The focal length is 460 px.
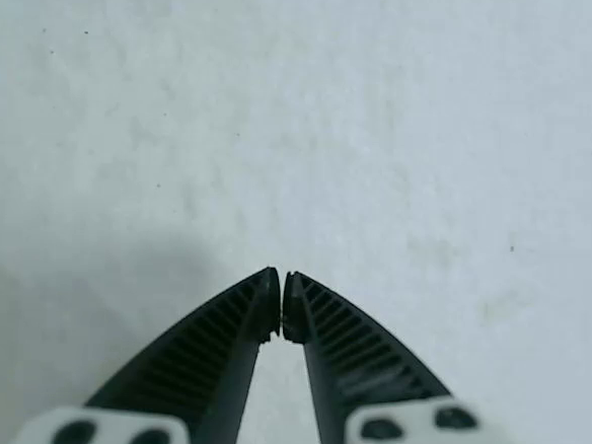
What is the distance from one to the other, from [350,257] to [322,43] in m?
0.096

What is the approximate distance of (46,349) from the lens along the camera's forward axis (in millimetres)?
145

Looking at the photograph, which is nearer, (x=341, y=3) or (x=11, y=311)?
(x=11, y=311)

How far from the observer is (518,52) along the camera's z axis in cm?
24.6

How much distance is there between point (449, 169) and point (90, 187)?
15.9 centimetres

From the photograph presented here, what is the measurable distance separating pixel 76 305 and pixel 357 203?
0.115 m

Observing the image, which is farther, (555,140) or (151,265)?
(555,140)

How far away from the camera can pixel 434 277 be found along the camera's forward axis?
0.702ft

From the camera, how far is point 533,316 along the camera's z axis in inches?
9.16

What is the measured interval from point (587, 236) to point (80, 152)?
254 mm

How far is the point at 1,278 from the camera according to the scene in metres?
0.144

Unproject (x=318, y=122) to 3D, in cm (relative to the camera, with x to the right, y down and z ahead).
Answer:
(1.0, -4.3, 19.7)

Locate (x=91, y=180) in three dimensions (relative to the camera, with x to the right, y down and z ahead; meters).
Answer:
(-0.069, -0.014, 0.158)

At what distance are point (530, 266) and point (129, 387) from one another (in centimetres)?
21.2

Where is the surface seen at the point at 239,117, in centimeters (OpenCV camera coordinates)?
(-2.3, -4.2, 18.3)

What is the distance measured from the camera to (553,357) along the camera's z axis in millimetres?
234

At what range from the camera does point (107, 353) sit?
0.150 m

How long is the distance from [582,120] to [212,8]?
21.2cm

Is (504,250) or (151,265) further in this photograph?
(504,250)

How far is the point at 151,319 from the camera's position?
157 mm

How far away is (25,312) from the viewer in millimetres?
146
